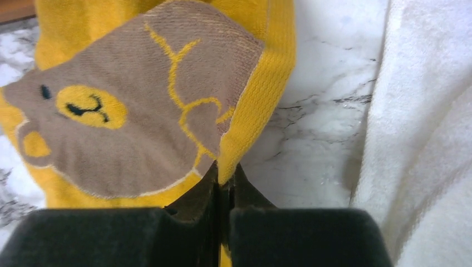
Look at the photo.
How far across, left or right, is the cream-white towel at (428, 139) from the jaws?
right by 9.8 centimetres

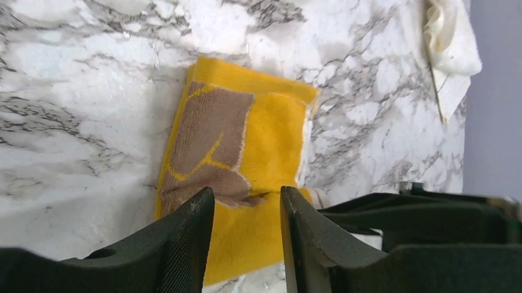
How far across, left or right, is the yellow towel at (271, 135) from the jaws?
right by 1.5 centimetres

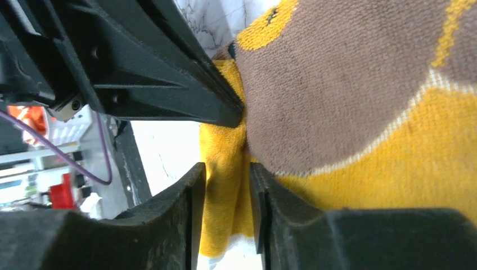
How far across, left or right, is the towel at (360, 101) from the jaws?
right by 5.2 centimetres

